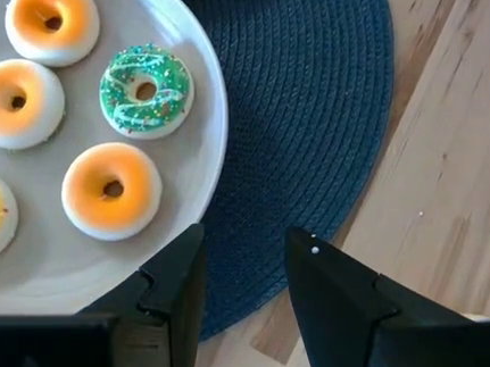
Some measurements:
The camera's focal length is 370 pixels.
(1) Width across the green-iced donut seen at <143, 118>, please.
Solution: 4.8 cm
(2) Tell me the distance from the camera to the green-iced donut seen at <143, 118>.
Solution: 18.4 cm
